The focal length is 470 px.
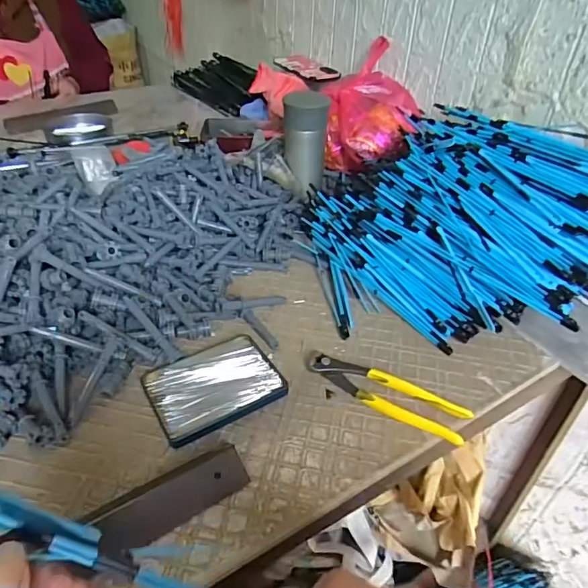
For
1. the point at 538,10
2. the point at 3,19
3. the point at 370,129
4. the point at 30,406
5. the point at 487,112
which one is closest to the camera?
the point at 30,406

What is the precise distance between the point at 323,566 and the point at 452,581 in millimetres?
226

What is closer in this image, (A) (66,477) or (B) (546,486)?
(A) (66,477)

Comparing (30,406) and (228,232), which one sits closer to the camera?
(30,406)

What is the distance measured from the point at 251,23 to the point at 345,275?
91.5cm

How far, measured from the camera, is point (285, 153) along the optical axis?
76.6 centimetres

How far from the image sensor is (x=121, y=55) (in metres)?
1.91

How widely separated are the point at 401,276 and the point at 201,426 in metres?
0.30

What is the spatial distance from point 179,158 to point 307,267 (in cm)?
29.2

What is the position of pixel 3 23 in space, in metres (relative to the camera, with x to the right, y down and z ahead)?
(-0.727, -0.677, 1.183)

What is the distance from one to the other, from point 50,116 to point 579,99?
102.1 centimetres

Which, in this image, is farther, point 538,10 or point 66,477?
point 538,10

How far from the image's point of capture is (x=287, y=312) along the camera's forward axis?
23.16 inches

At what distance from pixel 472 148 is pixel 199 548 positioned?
55.4 cm

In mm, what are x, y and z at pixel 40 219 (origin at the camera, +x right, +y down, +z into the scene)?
(-307, -91, 572)

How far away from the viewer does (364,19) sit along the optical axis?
34.55 inches

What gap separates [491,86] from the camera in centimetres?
70.5

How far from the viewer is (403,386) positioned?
1.596ft

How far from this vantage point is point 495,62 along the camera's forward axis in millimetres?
688

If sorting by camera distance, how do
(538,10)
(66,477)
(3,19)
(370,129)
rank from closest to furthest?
(66,477) < (538,10) < (370,129) < (3,19)

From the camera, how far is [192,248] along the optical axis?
24.71 inches

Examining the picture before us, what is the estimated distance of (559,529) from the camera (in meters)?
0.86

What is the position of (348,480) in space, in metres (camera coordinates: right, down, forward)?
(0.047, 0.163, 0.414)
